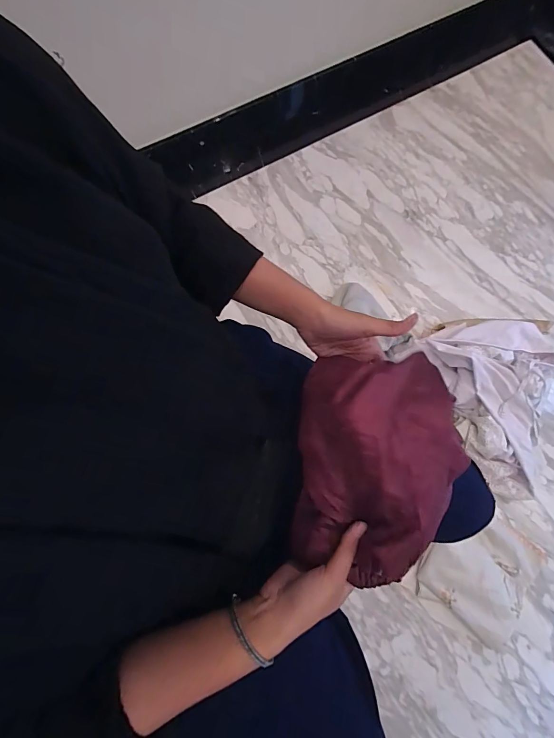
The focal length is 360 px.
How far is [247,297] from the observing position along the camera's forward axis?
0.462m

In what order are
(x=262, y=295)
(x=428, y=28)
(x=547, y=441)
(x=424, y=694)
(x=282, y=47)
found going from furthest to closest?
(x=428, y=28) > (x=547, y=441) > (x=424, y=694) > (x=282, y=47) > (x=262, y=295)

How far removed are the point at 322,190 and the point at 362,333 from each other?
1.007m

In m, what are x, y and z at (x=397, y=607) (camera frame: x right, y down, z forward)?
(0.316, 0.628, 0.955)

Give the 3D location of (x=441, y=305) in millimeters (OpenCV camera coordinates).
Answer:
(549, -212, 1208)

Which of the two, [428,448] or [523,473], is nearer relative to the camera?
[428,448]

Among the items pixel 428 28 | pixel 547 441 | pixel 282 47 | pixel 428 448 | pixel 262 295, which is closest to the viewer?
pixel 428 448

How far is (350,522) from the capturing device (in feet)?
1.269

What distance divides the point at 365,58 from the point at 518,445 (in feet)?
4.787

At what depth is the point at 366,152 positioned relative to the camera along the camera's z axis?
4.306 ft

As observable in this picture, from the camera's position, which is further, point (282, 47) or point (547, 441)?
point (547, 441)

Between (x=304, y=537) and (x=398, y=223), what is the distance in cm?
115.5

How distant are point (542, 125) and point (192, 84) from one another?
4.241 ft

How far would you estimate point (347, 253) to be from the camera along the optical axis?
3.923 ft

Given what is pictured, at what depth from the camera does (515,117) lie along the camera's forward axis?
1363mm

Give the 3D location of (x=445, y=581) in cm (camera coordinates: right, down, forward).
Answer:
(44.1, 55.4, 94.8)

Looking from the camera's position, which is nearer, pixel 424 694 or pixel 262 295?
pixel 262 295

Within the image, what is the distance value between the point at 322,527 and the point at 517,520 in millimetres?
938

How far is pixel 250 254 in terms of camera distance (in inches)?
17.73

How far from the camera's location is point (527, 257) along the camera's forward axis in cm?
124.1

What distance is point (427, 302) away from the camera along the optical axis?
1.192 metres

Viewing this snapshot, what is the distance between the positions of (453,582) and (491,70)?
70.21 inches

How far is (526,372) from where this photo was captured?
3.387 feet
